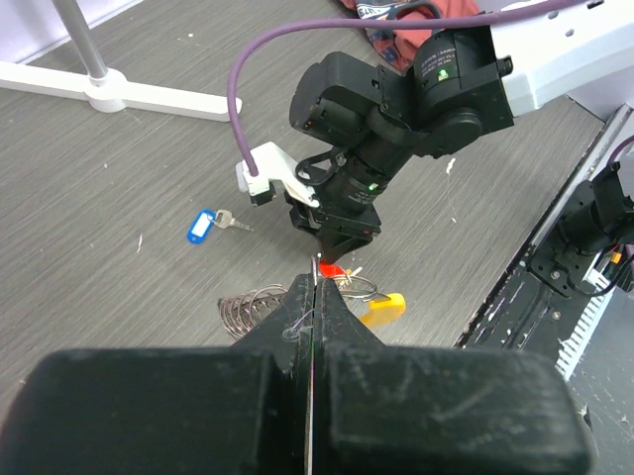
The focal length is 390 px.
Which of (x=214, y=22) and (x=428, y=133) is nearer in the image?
(x=428, y=133)

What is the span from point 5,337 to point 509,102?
1.760 ft

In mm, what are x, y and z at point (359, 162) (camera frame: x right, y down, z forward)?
(36, -65, 330)

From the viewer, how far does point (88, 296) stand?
0.445 metres

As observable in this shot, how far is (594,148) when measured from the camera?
0.635 metres

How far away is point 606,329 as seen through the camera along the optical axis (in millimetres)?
515

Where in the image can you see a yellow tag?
(382, 309)

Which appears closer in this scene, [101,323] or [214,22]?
[101,323]

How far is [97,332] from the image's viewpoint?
1.420 ft

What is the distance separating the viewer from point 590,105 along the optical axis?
0.715 metres

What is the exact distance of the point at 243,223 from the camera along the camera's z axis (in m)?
0.505

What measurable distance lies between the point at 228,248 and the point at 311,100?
25.4cm

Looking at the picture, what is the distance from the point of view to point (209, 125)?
55.3 cm

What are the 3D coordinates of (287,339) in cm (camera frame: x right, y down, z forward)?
(-0.6, 2.2, 8.4)

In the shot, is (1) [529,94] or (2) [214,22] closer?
(1) [529,94]

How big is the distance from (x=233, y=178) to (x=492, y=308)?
386 millimetres

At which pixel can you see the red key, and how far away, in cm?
[333,269], 49.1 cm

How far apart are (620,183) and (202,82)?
1.856ft

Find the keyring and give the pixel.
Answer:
(248,309)

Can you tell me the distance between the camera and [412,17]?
0.602 meters

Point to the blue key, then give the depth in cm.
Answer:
(201,226), 49.0 cm
